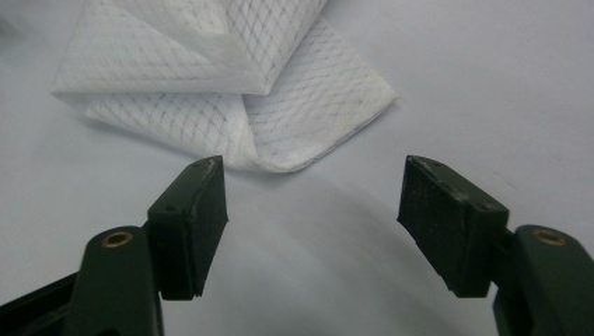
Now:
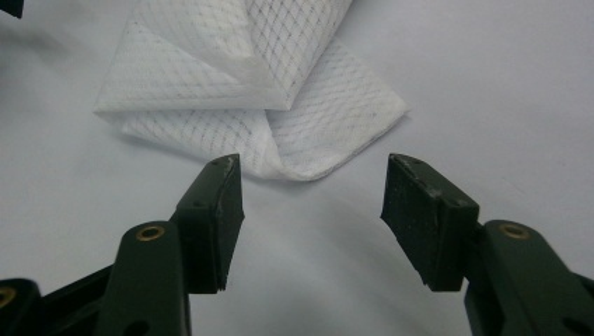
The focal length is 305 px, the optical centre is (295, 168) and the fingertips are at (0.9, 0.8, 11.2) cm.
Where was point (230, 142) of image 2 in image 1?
[202, 129]
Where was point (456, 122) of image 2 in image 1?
[447, 112]
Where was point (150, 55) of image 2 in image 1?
[113, 30]
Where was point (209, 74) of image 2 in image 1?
[178, 53]
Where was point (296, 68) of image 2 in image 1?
[277, 49]
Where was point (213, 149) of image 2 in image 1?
[184, 136]
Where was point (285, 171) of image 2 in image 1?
[260, 162]
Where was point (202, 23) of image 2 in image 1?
out of view
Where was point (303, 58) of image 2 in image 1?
[284, 38]
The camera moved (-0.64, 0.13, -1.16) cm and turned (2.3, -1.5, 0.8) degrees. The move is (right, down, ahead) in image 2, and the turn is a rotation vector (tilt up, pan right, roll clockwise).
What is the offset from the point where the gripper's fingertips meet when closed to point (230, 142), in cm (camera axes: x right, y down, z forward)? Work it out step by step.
In image 1: (202, 129)
Lens distortion: small
With the camera's turn undone = (202, 129) rotated by (-2.3, 1.5, -0.8) degrees = (211, 143)
Shift in x = 211 - 230 = -19 px
Pixels from centre = 211 - 295 = -84 px
Depth = (focal length × move right - pixels from centre × move ahead) / shift = (305 × (-0.64) - (-84) × (-1.16)) / (-19) = (-195.2 - 97.44) / (-19) = -292.64 / (-19) = 15.4 cm
Right of the camera = (x - centre x) × depth / focal length = (230 - 295) × 15.4 / 305 = -3.3 cm
Down from the camera = (y - centre y) × depth / focal length = (142 - 168) × 15.4 / 305 = -1.3 cm
From the fingertips = (right, down, depth) - fingertips = (-3.3, -1.3, 15.4) - (0.9, 0.8, 11.2) = (-4.2, -2.1, 4.2) cm
Would the fingertips close on that exact spot? no
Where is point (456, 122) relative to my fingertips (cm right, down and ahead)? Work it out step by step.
In image 1: (447, 112)
Lens distortion: small
With the camera's turn undone = (447, 112) rotated by (-2.3, 1.5, -0.8) degrees = (455, 122)
Shift in x = 455 - 456 = -1 px, too small to triangulate
Estimated depth ≈ 15.4 cm
Right of the camera = (x - centre x) × depth / focal length = (456 - 295) × 15.4 / 305 = 8.1 cm
Down from the camera = (y - centre y) × depth / focal length = (122 - 168) × 15.4 / 305 = -2.3 cm
From the fingertips = (right, down, depth) - fingertips = (8.1, -2.3, 15.4) - (0.9, 0.8, 11.2) = (7.2, -3.1, 4.2) cm
Would the fingertips close on that exact spot? no
